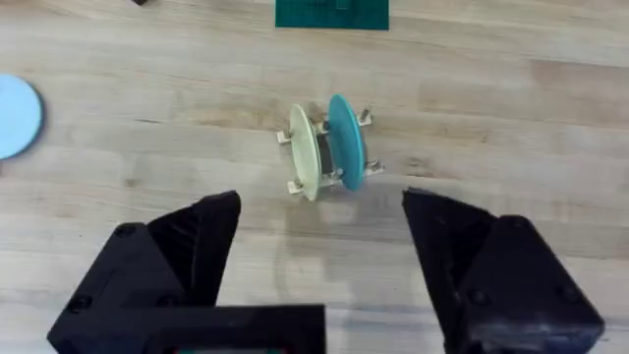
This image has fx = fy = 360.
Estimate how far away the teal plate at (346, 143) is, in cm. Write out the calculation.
Physical span ≈ 10.9 cm
Edge pixels: (337, 95), (356, 189)
Apparent span = √((356 − 337)² + (189 − 95)²) = 96 px
Depth = focal length × physical span / apparent span = 360 × 10.9 / 96 = 40.9 cm
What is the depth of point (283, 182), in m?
0.479
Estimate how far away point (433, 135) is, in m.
0.494
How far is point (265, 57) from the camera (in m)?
0.498
